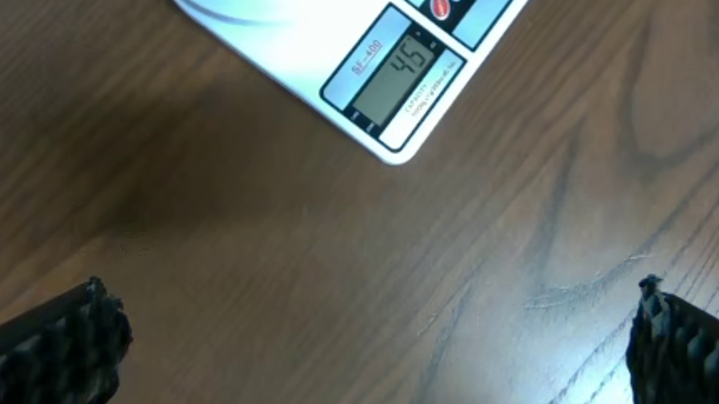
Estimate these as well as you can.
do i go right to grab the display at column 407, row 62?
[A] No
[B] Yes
B
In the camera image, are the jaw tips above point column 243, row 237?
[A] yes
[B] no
B
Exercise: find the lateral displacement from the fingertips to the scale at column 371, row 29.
0.5 cm left
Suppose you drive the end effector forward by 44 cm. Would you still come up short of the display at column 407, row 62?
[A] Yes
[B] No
B
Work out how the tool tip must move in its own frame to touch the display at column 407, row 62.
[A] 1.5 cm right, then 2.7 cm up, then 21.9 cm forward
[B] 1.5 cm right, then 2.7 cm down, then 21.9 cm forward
B
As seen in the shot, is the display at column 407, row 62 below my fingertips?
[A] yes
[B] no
B
